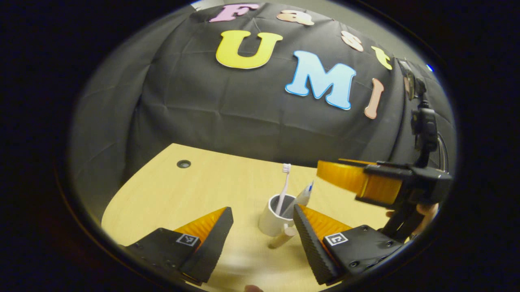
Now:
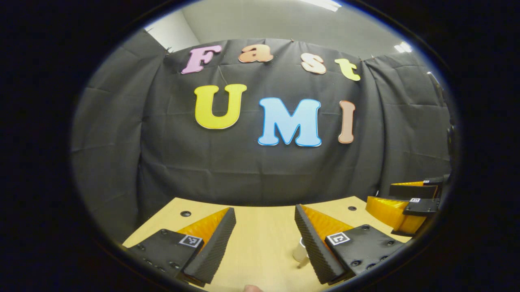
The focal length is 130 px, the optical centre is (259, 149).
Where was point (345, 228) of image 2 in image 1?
on the gripper
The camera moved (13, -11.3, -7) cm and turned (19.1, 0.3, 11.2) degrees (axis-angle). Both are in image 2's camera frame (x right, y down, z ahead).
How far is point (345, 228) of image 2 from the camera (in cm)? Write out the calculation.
In image 1: it moves with the camera, so can't triangulate
Estimated depth ≈ 6.3 cm
